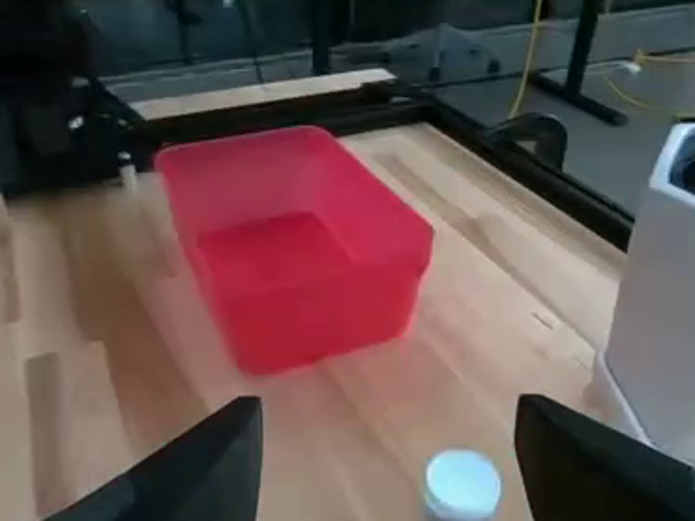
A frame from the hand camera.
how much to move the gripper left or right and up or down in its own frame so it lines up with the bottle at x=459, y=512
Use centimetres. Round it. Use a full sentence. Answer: In the gripper frame, pointing the fingers straight at the bottle at x=459, y=512 calls for a shift of 3 centimetres to the right and 8 centimetres down.
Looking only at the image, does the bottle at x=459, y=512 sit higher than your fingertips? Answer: No.
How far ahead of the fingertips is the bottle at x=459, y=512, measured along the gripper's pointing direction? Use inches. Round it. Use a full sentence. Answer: The bottle at x=459, y=512 lies ahead of the gripper tips, along the gripper axis, by 3 inches.
